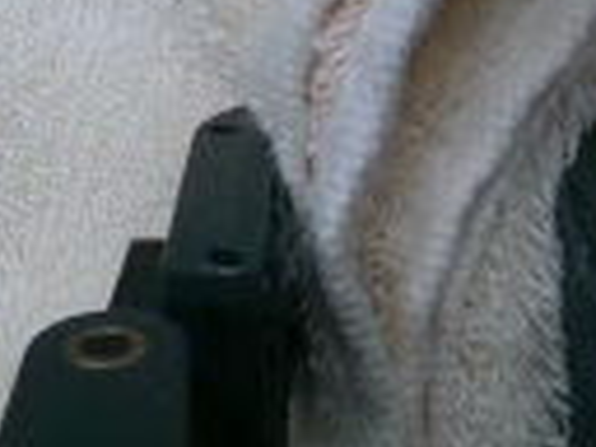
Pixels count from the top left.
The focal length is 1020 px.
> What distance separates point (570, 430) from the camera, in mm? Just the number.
82
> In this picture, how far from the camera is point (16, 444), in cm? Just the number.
6.1
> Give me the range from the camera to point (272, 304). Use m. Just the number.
0.076
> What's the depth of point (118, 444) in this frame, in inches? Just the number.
2.4
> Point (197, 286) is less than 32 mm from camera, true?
No
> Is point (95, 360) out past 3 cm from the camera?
Yes
